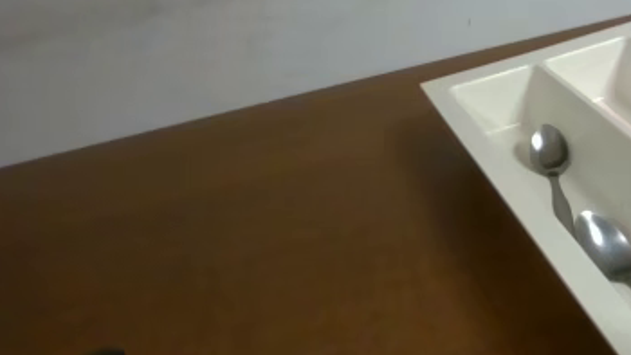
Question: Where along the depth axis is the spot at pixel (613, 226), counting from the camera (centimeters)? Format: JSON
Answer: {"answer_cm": 31.3}

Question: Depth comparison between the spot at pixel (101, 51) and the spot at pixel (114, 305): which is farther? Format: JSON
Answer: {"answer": "spot at pixel (101, 51)"}

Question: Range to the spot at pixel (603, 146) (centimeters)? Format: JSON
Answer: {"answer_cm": 35.4}

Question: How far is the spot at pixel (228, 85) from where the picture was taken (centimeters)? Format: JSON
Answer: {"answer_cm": 63.2}

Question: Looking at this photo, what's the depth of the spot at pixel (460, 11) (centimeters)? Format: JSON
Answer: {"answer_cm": 58.8}

